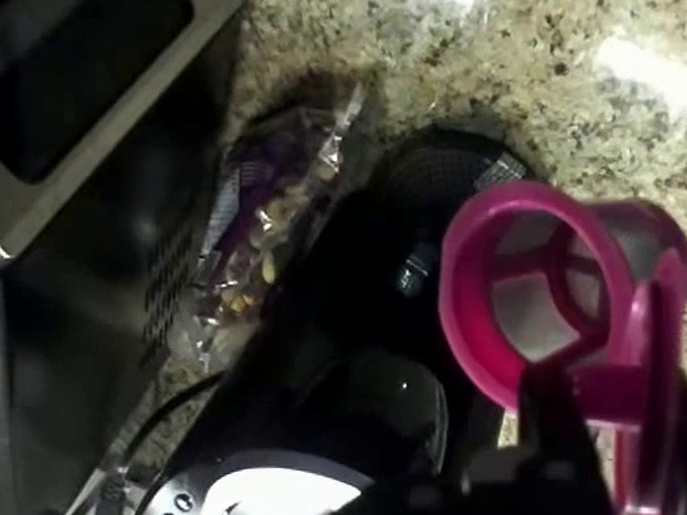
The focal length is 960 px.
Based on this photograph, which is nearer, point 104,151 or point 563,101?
point 104,151

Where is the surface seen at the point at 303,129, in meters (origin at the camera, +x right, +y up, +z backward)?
(-0.025, 0.086, -0.664)

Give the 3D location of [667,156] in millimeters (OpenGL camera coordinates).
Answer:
(214, 67, -624)

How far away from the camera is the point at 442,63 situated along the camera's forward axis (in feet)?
2.105

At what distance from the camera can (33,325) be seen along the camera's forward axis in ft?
1.672

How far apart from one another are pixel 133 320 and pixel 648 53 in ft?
1.239

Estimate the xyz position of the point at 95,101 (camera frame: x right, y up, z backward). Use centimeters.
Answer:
(-12.4, 7.8, -51.1)

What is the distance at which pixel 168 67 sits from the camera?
1.824 feet

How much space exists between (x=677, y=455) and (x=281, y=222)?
519 mm

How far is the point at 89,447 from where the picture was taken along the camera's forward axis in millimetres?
698

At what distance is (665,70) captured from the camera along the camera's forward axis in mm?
589

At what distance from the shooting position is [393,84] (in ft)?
2.183

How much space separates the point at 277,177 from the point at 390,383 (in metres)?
0.184

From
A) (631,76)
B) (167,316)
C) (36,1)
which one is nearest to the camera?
(36,1)

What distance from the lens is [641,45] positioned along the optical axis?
0.583m

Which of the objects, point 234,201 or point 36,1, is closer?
point 36,1

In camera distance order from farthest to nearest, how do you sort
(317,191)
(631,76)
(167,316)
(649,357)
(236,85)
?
(167,316)
(236,85)
(317,191)
(631,76)
(649,357)

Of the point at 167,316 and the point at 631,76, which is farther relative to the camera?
the point at 167,316

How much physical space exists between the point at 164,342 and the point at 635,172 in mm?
389

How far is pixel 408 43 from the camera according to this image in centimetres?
64.2

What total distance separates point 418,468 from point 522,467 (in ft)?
1.173

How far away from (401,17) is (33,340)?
302mm

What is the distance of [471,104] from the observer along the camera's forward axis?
654mm
